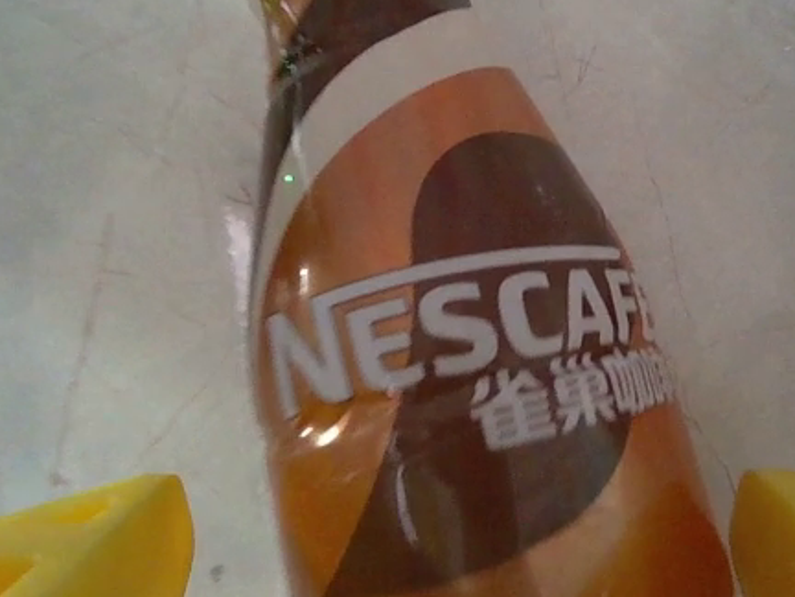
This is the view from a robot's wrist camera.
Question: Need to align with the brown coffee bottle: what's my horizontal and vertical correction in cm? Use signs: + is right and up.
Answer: [+0.0, +3.0]

